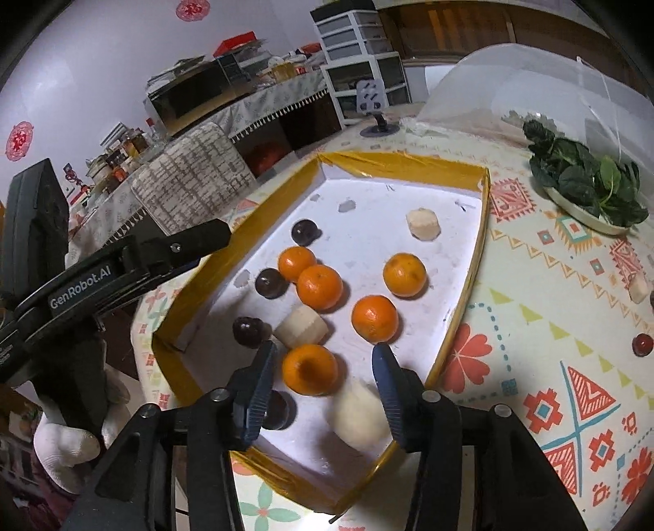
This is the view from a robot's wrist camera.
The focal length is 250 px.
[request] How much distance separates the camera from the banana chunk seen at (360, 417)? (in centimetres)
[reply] 11.7 cm, roughly.
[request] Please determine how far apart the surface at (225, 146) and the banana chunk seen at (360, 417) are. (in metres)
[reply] Around 0.957 m.
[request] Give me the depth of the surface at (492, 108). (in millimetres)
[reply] That's 290 mm.
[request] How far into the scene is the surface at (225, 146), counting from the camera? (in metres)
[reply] Its depth is about 0.783 m.
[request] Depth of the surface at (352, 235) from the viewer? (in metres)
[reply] Its depth is about 0.249 m.
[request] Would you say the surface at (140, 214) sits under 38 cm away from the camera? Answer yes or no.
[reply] No.
